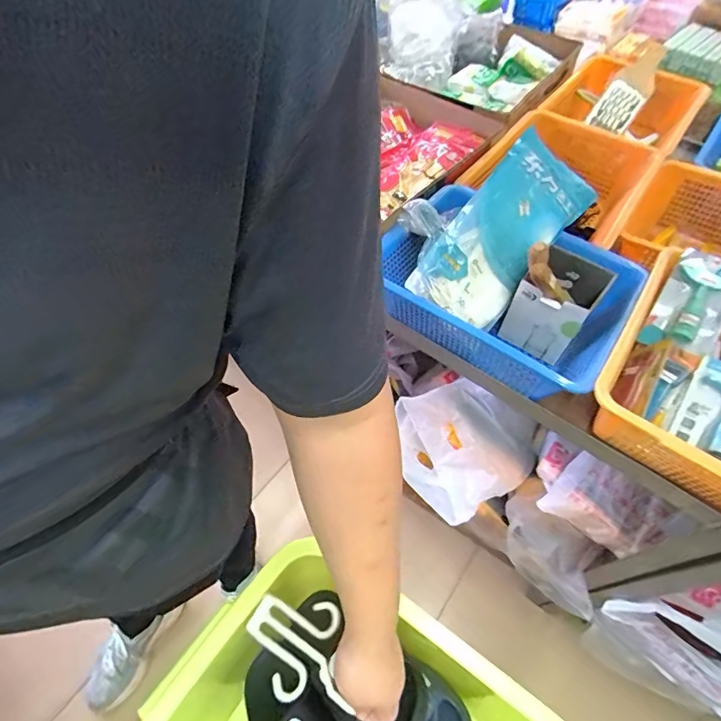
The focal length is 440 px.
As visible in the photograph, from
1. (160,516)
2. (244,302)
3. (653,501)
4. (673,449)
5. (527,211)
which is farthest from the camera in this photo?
(653,501)

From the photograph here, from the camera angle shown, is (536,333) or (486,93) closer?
(536,333)

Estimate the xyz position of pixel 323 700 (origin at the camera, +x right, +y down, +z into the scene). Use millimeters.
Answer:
(-43, 397, 511)

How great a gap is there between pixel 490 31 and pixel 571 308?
100.5 centimetres

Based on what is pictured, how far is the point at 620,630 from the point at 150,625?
3.429 feet

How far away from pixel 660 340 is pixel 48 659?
1.521 metres

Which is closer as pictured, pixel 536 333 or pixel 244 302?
pixel 244 302

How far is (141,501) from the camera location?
35.6cm

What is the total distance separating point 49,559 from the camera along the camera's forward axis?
1.038 ft

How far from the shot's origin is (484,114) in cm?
89.5

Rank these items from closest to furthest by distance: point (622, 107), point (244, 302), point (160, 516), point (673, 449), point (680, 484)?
point (244, 302), point (160, 516), point (673, 449), point (680, 484), point (622, 107)

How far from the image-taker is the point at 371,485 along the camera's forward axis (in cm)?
33.0

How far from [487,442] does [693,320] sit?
17.70 inches

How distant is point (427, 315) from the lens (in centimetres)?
65.4

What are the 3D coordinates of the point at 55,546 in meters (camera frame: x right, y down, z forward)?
(-0.219, 0.133, 0.313)

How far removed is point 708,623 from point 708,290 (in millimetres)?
572

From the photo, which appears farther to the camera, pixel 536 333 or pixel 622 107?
pixel 622 107

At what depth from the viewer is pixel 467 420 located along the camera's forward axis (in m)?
0.977

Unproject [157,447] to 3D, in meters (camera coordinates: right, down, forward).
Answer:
(-0.153, 0.066, 0.330)

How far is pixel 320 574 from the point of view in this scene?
1.981 feet

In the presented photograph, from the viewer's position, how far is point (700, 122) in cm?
175.2

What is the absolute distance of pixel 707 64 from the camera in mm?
1819

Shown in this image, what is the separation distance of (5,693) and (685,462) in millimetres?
1517
